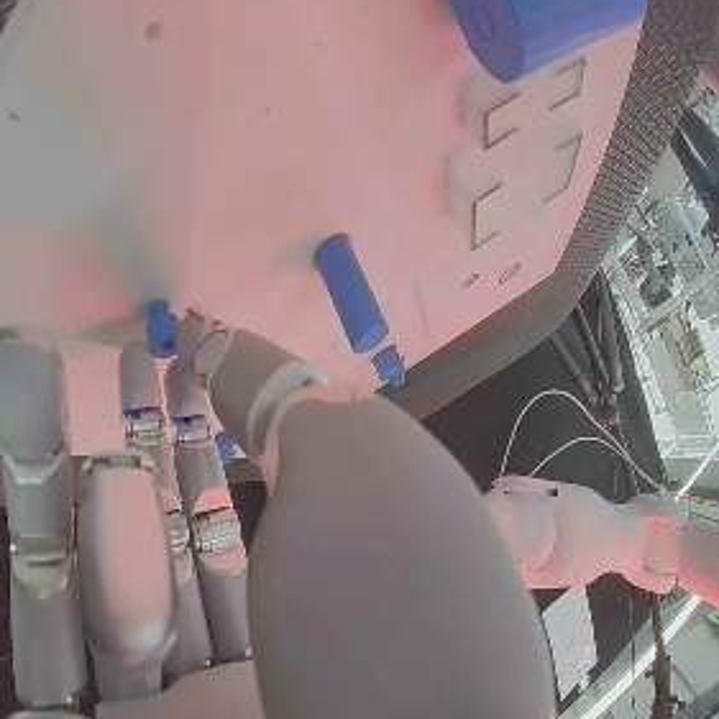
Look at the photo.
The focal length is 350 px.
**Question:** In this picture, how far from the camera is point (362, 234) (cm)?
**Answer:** 16.5 centimetres, roughly.

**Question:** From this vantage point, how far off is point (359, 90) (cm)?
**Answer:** Maybe 10.7 centimetres.

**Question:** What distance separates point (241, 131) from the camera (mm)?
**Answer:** About 94 millimetres.

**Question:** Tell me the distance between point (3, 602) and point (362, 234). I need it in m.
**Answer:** ~0.772 metres

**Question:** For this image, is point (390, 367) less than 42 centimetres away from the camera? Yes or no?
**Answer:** yes

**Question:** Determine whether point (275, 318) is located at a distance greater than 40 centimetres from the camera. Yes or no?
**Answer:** no

